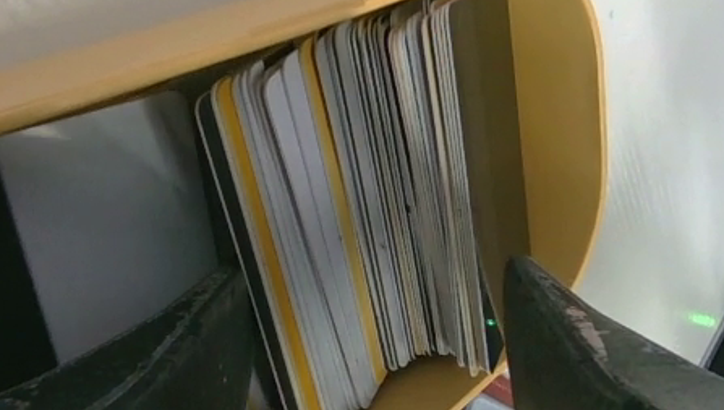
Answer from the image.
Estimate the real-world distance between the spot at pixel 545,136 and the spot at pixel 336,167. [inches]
3.3 in
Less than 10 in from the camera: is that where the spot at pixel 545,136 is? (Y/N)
Y
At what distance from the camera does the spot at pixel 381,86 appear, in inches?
5.5 in
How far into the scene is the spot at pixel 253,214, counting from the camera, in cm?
13.4 cm
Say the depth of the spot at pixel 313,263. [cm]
14.3 cm
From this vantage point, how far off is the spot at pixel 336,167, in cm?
13.9 cm
